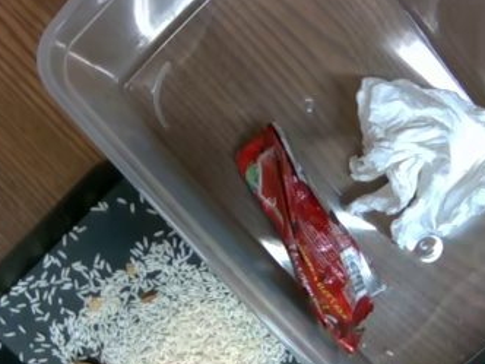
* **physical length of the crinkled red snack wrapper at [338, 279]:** 5.2 inches
